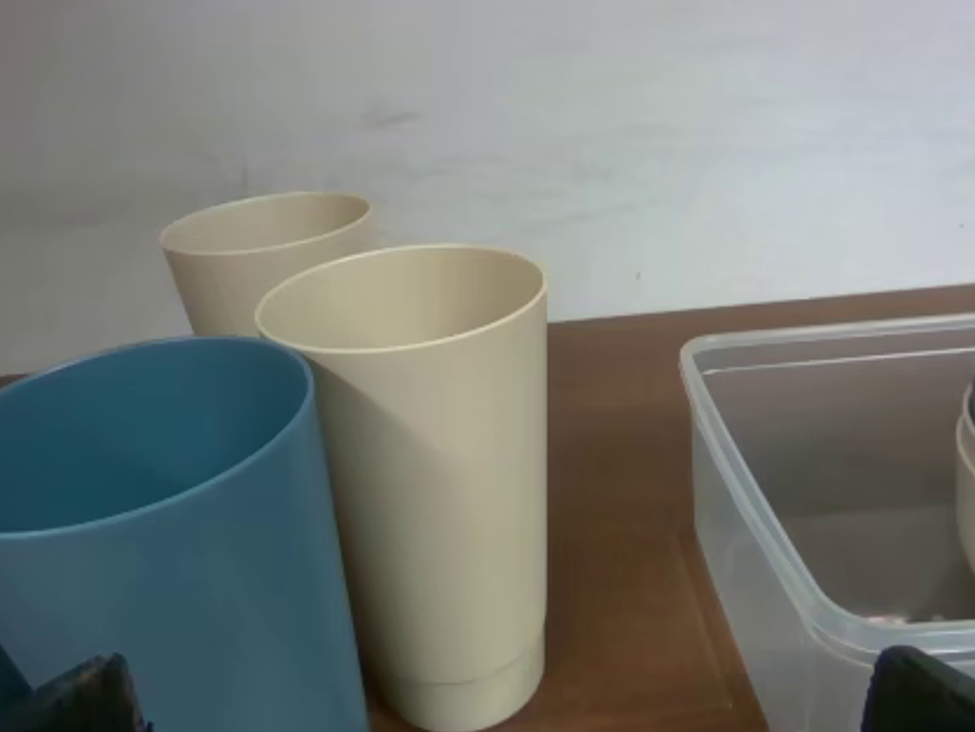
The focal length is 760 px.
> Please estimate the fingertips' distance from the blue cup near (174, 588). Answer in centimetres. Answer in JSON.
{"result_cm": 10.4}
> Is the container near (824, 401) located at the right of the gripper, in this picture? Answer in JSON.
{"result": true}
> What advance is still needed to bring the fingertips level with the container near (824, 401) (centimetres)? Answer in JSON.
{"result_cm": 25.7}
